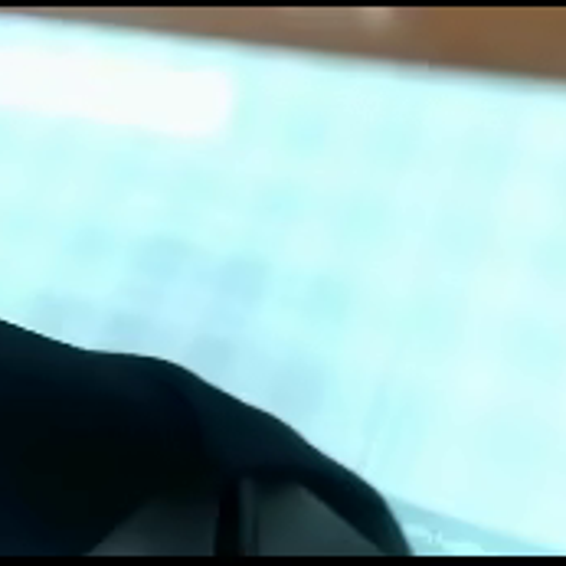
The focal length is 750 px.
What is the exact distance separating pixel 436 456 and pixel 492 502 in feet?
0.153

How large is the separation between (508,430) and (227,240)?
0.271m

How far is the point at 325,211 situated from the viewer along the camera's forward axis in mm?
639

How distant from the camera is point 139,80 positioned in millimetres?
733

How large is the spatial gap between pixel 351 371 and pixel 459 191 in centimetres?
17.6

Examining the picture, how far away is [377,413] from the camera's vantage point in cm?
55.4

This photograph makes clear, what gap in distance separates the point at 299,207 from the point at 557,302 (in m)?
0.217

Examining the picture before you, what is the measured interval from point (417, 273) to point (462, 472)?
0.522 feet

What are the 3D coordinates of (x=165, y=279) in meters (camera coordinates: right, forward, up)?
(-0.101, 0.636, 0.003)

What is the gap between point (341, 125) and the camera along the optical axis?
0.674m

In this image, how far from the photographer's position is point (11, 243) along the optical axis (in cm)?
67.8

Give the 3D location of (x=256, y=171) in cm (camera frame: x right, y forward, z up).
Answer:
(-2.3, 66.7, 9.8)

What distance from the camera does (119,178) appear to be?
688 mm

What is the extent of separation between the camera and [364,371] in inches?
22.50

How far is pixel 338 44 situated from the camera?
2.286 feet

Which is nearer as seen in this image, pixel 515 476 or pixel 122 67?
pixel 515 476

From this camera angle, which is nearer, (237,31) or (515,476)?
(515,476)

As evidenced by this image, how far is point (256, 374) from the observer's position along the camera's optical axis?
1.921 ft

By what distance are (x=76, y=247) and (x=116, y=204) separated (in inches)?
2.07

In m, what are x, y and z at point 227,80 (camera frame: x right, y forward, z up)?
(-0.053, 0.713, 0.190)
